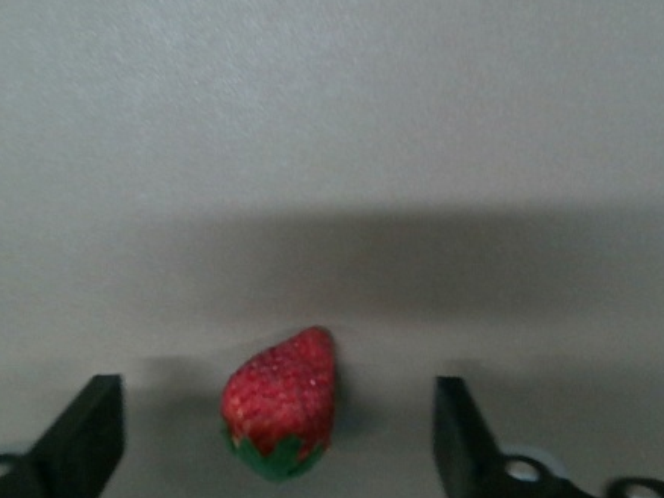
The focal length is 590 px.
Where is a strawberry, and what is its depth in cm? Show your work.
Pixel: (278, 397)
Endpoints: (278, 344), (278, 480)
Size in pixels = 480 − 344 = 136 px
True size ≈ 3.3 cm
Depth = focal length × true size / size in pixels = 590 × 3.3 / 136 = 14.3 cm
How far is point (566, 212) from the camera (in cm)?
16.6
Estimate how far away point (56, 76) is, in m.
0.17
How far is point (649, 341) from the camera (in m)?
0.17
